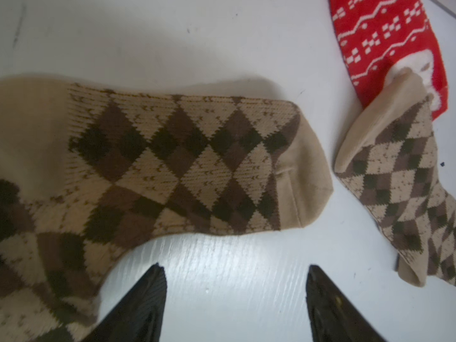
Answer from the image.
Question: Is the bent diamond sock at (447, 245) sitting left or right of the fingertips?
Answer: Right, that's it.

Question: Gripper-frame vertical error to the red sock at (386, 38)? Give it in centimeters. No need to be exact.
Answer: In the gripper's own frame, the vertical correction needed to align with the red sock at (386, 38) is 9 centimeters up.

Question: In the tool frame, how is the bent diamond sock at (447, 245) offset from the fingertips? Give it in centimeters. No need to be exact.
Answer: It's 23 centimeters to the right, 10 centimeters down and 10 centimeters forward in the gripper's frame.

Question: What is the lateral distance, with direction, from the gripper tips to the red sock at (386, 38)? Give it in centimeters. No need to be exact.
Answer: 10 centimeters to the right or so.

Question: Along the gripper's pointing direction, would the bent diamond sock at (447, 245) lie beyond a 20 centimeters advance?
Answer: No.

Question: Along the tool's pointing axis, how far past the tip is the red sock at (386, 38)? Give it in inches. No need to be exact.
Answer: It's 4 inches.

